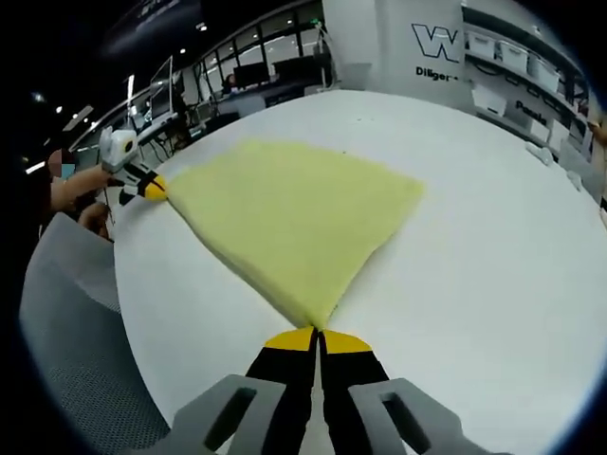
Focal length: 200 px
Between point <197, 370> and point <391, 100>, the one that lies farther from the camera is point <391, 100>.
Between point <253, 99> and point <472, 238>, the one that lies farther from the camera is point <253, 99>.
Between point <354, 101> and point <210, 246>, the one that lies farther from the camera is point <354, 101>.
